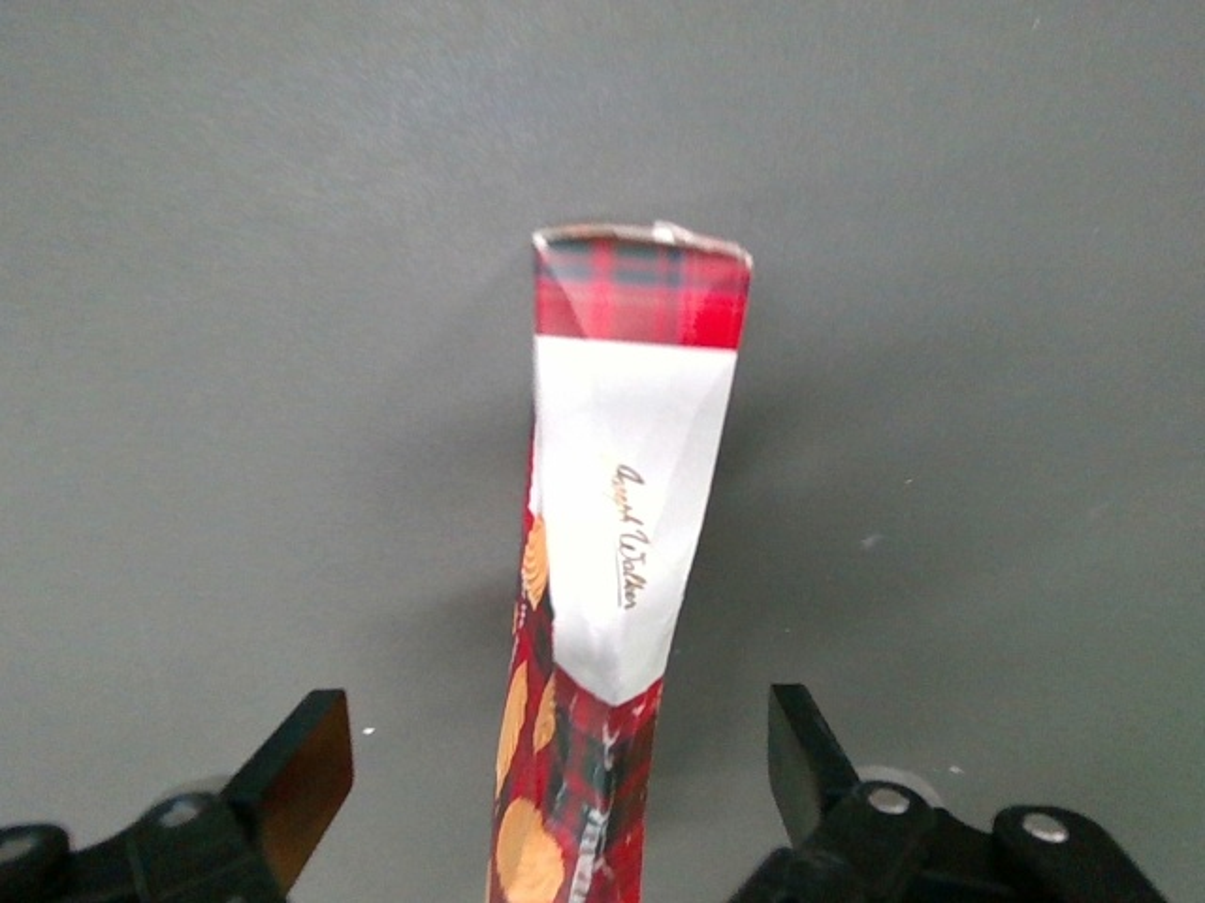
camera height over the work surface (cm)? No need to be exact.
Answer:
25 cm
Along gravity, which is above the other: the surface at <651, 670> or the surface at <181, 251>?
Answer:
The surface at <651, 670>
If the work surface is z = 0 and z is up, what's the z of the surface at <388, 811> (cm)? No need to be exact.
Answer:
0 cm
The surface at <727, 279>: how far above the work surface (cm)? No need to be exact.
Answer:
10 cm
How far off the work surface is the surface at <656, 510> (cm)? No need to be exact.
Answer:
11 cm
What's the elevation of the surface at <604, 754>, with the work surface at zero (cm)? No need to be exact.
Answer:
11 cm
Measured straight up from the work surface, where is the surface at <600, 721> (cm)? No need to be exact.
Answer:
11 cm
